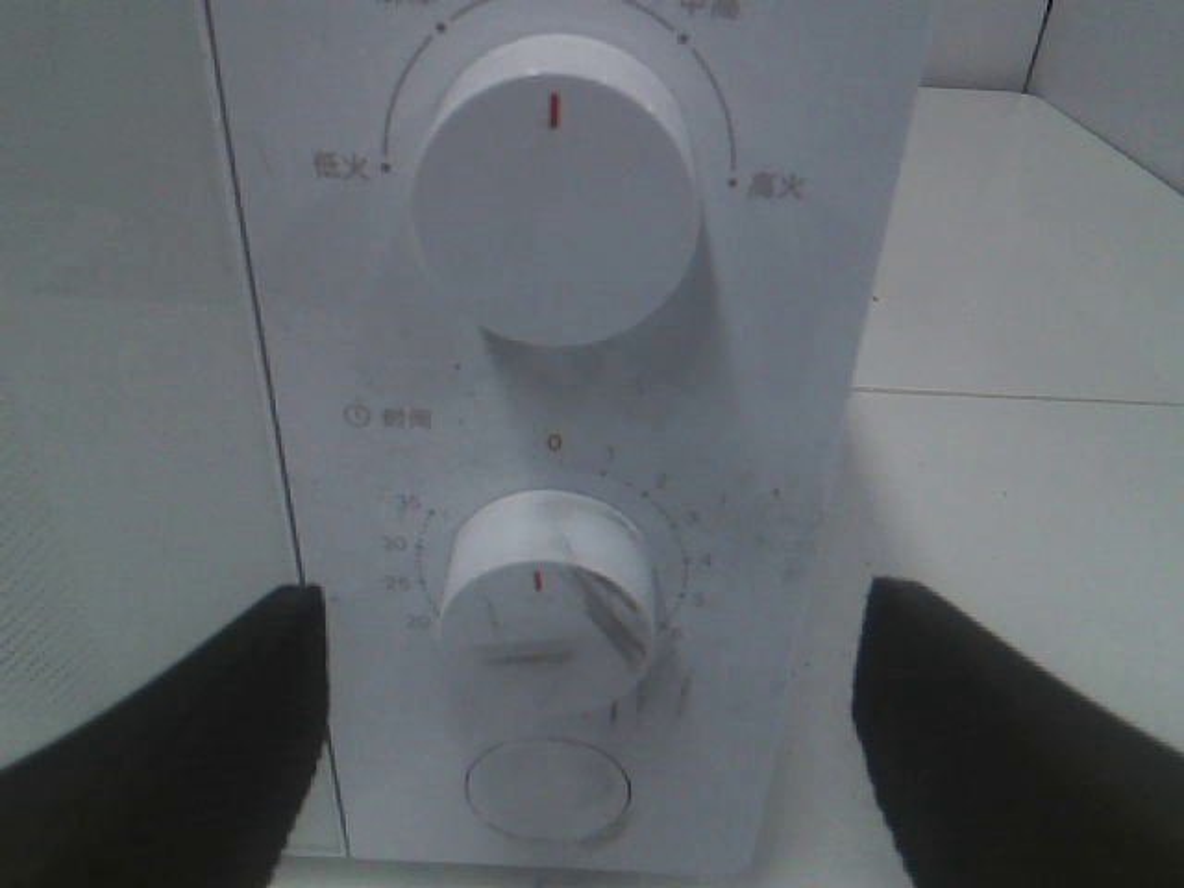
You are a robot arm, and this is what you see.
[request] Consider two claims. First: the round button seen at [541, 790] is farther from the lens than the smooth white round plastic knob seen at [557, 211]. Second: the smooth white round plastic knob seen at [557, 211] is farther from the lens than the round button seen at [541, 790]. Which one is correct, the second claim or the first claim?
A) the second claim
B) the first claim
[reply] B
[request] If the two objects were actually the same size, which would look bigger in the image, the round button seen at [541, 790] or the smooth white round plastic knob seen at [557, 211]?
A) the smooth white round plastic knob
B) the round button
[reply] A
